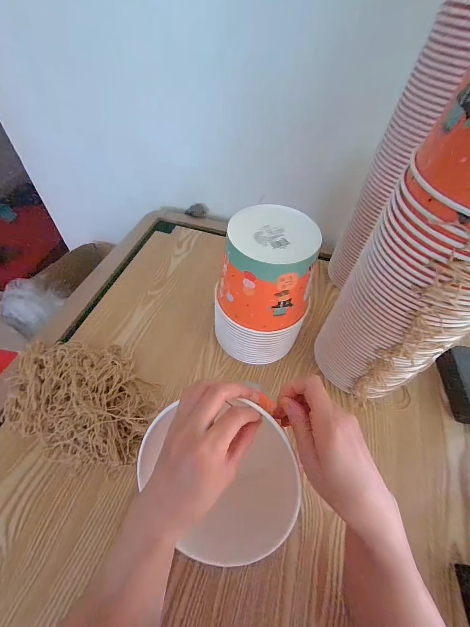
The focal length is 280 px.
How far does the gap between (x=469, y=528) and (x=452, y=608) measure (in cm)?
9.6

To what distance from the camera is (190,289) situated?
624 millimetres

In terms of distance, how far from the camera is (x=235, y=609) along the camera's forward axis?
33.7 cm

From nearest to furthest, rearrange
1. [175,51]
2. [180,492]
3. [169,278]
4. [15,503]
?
[180,492], [15,503], [169,278], [175,51]

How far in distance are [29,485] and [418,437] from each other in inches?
23.70

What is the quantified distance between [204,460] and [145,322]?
0.394 meters

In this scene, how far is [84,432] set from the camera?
40.6 cm

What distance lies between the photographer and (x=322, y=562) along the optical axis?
1.194 feet

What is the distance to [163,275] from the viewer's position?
0.643 meters

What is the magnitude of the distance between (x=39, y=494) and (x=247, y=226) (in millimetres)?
477

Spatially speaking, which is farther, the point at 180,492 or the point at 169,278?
the point at 169,278

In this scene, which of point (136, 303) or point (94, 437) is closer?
point (94, 437)

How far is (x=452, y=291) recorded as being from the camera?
0.902 feet

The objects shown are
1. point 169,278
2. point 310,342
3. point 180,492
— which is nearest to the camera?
point 180,492

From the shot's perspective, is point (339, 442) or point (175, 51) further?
point (175, 51)

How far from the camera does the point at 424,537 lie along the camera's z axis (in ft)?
1.281

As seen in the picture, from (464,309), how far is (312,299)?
35.5 cm

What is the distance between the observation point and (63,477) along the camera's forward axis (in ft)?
1.323

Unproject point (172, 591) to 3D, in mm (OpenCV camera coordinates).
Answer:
(-77, 341, 343)

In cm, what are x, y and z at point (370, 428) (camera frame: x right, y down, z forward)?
(22.5, 19.2, 46.4)

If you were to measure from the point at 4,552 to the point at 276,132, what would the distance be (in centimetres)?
130.6

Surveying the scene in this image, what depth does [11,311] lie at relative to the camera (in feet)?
2.570

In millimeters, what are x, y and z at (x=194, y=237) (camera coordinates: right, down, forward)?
(-105, -198, 724)
